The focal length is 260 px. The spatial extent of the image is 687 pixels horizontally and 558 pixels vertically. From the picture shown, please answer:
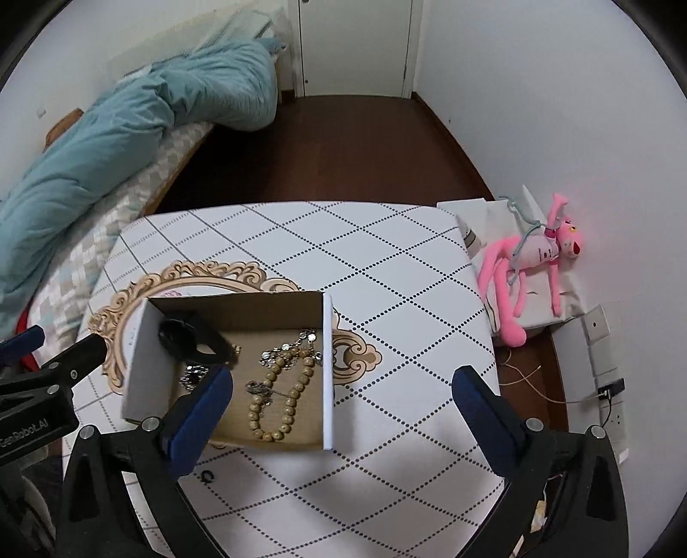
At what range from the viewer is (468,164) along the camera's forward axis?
108.3 cm

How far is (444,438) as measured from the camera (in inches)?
8.23

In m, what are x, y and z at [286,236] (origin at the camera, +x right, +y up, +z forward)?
(-0.071, 0.071, 0.328)

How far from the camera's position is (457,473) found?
19.0cm

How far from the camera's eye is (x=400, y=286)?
0.957 ft

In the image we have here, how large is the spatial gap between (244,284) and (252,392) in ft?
0.41

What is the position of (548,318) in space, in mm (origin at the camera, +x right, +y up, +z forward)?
(533, -69, 529)

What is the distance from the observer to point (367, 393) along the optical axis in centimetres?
23.4

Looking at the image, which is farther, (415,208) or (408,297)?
(415,208)

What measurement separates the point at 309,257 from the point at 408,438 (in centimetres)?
22.5

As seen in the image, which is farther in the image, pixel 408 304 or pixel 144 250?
pixel 144 250

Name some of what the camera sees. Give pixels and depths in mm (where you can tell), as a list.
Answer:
- open cardboard box (328, 369): 174 mm
- pink plush toy (536, 250): 546 mm
- wooden bead bracelet (278, 395)
- teal duvet (129, 124)
- patterned table (386, 283): 293 mm
- small dark ring (206, 476)

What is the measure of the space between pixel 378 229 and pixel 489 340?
0.19m

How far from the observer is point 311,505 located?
0.18 m

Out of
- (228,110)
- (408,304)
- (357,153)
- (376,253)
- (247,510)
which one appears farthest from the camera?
(357,153)

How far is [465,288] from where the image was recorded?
0.29m

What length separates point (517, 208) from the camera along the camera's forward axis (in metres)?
0.65

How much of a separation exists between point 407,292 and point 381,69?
2070 millimetres
